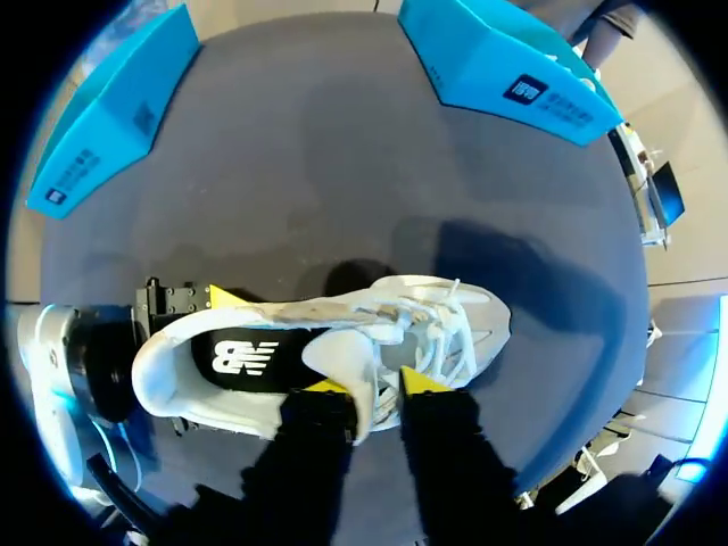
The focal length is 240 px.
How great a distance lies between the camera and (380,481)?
0.672 ft

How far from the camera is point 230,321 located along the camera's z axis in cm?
11.6

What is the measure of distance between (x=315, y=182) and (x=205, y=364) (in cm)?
19.3

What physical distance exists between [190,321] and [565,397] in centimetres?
46.7

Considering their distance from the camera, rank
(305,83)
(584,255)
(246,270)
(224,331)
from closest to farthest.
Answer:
(224,331), (246,270), (305,83), (584,255)

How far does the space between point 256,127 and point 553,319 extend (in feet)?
1.441

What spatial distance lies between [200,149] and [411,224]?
0.263 m

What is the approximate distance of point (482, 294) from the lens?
0.179 m

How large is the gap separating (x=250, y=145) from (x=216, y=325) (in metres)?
0.199

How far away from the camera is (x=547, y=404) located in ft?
0.827

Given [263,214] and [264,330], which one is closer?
[264,330]

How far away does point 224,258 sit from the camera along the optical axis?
0.636 feet

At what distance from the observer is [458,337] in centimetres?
13.2

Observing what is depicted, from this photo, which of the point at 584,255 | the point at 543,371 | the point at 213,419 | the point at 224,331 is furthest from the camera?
the point at 584,255

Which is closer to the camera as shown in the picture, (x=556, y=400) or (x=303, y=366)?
(x=303, y=366)

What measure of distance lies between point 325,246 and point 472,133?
236 millimetres

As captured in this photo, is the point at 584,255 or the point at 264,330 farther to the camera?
the point at 584,255

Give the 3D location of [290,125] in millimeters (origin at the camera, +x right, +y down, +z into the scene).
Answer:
(-99, -171, 212)

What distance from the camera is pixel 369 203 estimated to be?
22.2cm

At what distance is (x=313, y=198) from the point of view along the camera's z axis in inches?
8.37

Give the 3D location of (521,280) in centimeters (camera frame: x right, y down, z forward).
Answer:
(16.8, 0.1, 25.0)

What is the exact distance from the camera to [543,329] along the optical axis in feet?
0.832

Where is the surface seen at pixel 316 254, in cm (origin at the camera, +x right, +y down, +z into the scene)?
(-5.7, -2.3, 21.0)
